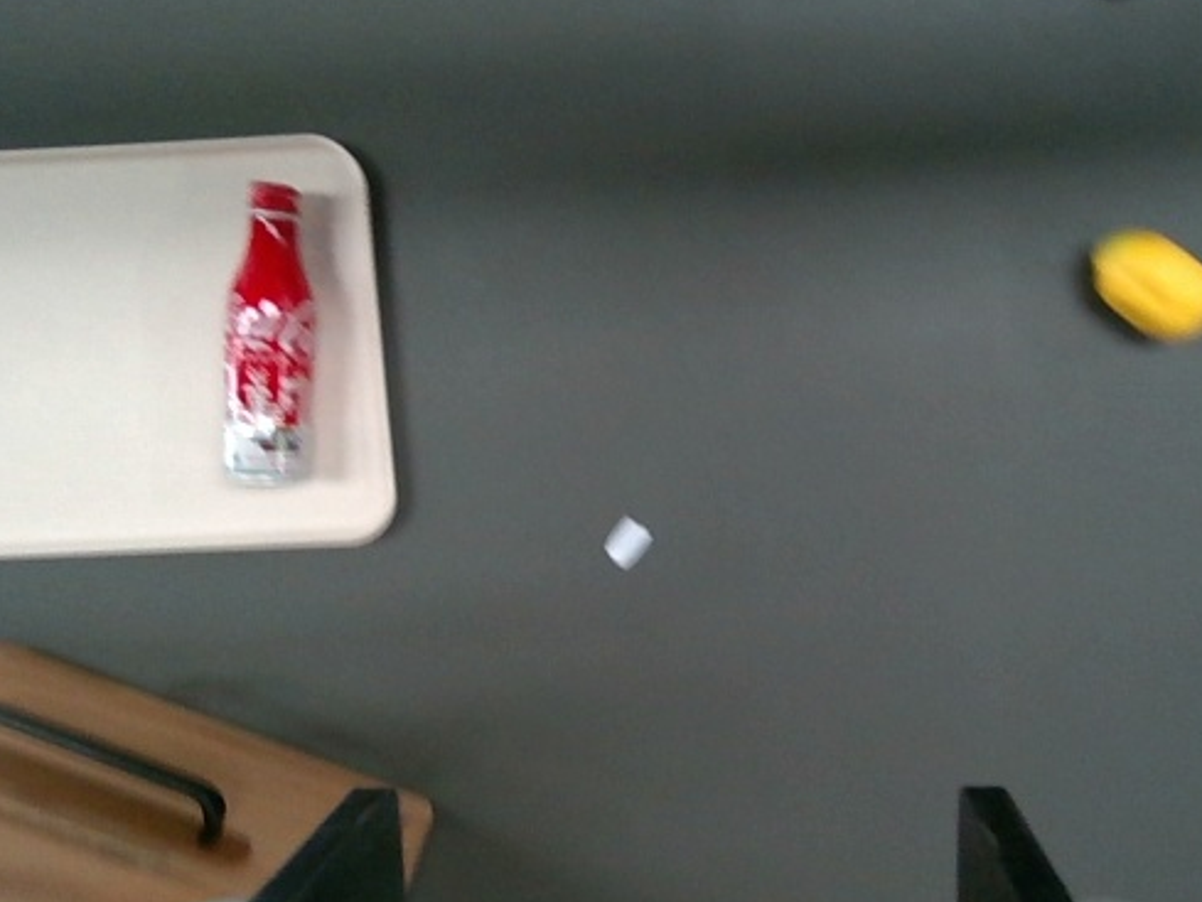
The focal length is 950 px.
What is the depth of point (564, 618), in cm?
65.8
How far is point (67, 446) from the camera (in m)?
0.640
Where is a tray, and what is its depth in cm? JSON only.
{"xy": [82, 384], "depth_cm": 63.6}
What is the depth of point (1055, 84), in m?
0.618
